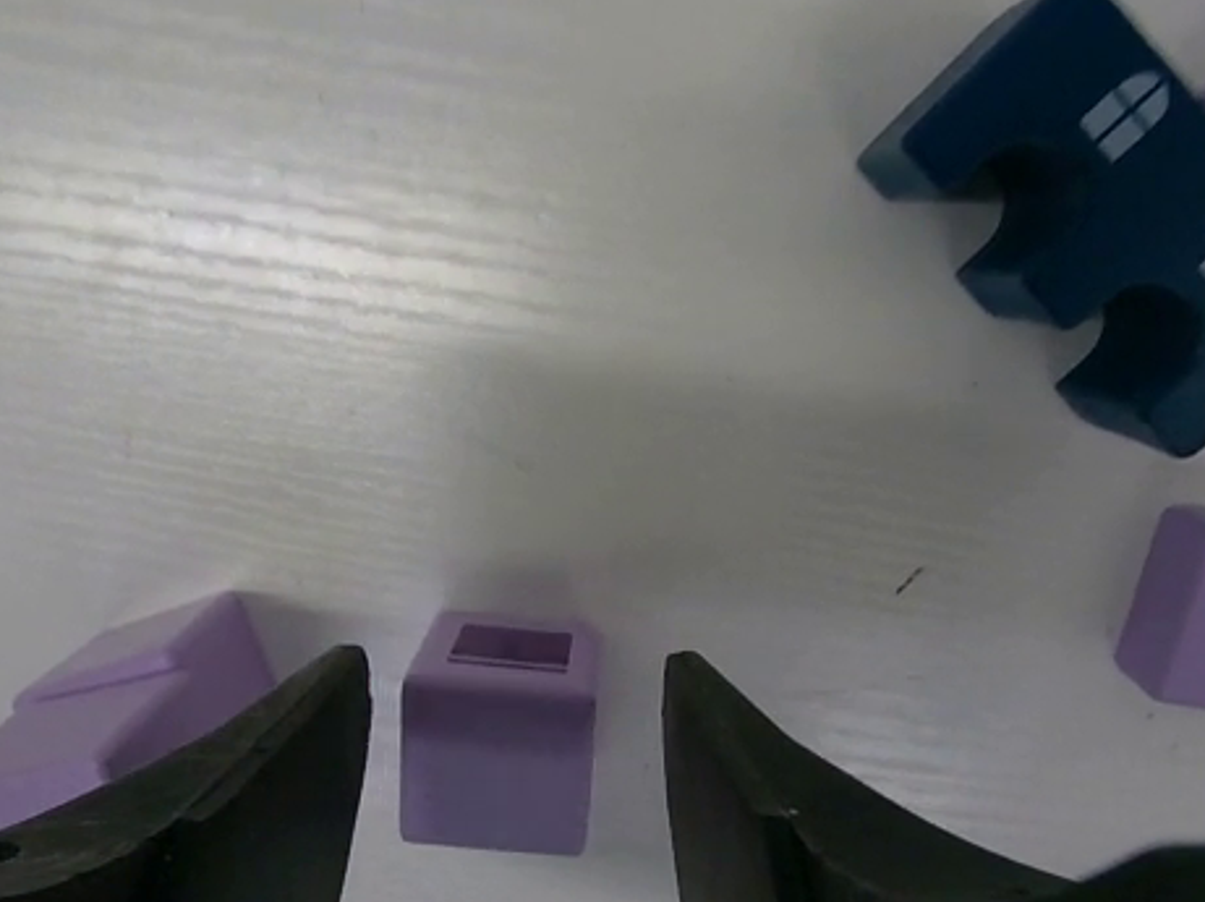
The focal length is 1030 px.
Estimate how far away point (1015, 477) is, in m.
0.170
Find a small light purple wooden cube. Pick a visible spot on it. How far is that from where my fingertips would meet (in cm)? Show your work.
Where the fingertips would meet: at (510, 673), depth ≈ 14.9 cm
Small light purple wooden cube: at (503, 691), depth ≈ 15.3 cm
Ahead = object depth − fingertip depth = 15.3 − 14.9 = 0.4 cm
Right of the fingertips ≈ -0.1 cm
Down from the fingertips ≈ 0.3 cm
Distance = √(ahead² + right² + down²) = √(0.4² + (-0.1)² + 0.3²) = 0.5 cm
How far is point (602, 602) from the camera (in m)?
0.180
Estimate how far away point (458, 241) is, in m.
0.165
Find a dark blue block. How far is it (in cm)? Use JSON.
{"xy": [1140, 223], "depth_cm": 13.0}
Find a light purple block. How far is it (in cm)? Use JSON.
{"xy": [158, 681], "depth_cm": 15.4}
